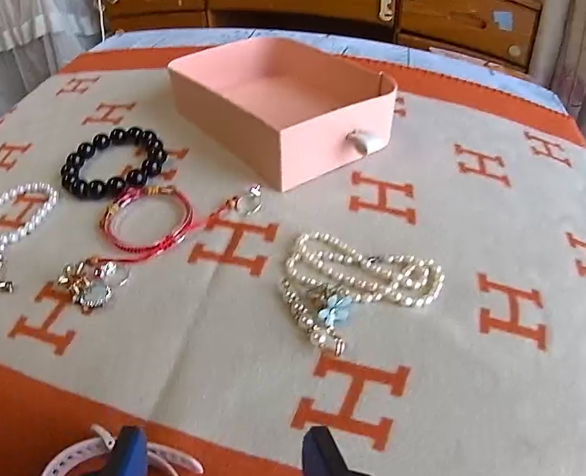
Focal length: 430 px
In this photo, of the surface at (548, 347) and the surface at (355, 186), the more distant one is the surface at (355, 186).
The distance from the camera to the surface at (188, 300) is 22.7 cm.
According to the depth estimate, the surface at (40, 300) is 22.5 cm from the camera.
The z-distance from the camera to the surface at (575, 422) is 17.9 cm.
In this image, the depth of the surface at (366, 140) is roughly 29.1 cm.
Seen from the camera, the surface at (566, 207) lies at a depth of 30.7 cm.
